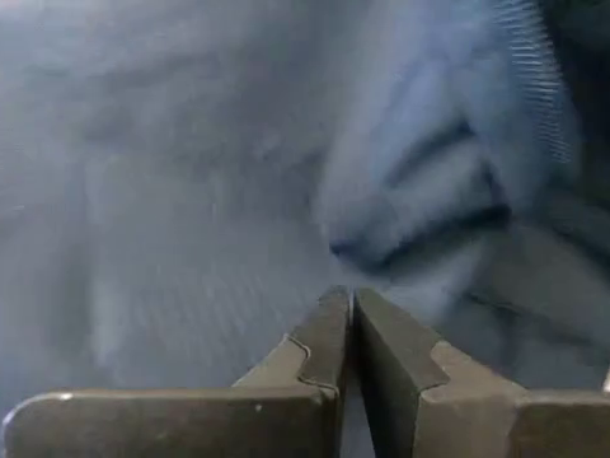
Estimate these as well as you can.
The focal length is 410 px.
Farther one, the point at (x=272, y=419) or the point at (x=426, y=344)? The point at (x=426, y=344).
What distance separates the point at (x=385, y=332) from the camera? 77 mm.
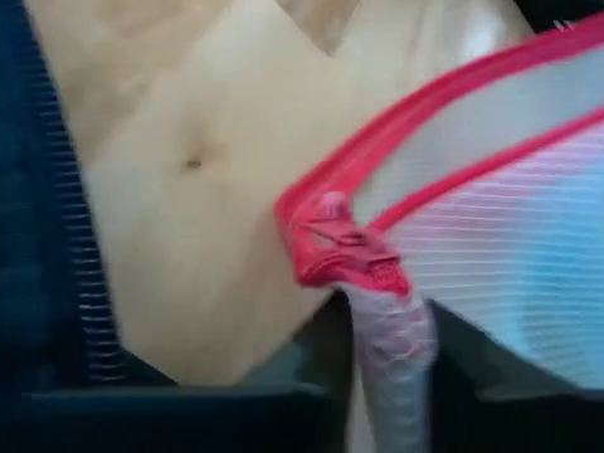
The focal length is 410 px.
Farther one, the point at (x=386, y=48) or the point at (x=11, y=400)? The point at (x=386, y=48).
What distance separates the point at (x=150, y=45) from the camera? 130 mm.
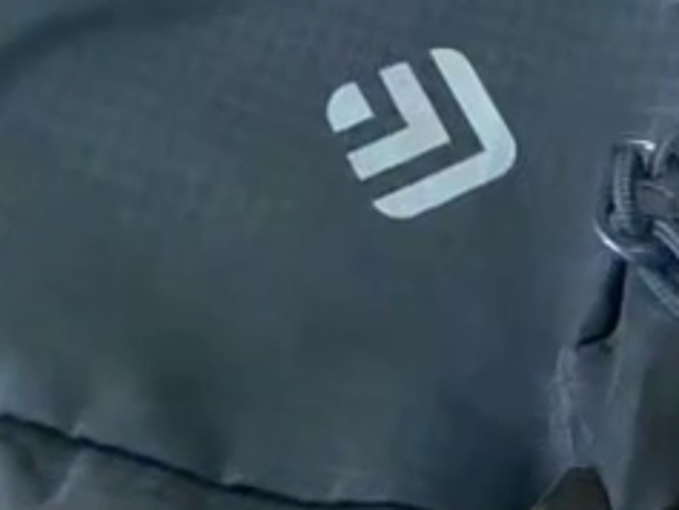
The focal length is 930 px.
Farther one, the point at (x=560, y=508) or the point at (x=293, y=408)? The point at (x=293, y=408).
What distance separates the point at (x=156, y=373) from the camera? 150 mm.
